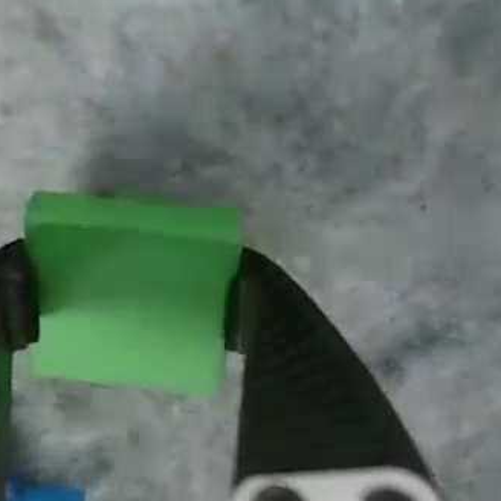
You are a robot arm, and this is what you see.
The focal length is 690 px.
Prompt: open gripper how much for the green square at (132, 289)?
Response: 3 centimetres

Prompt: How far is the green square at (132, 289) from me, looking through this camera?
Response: 12 centimetres

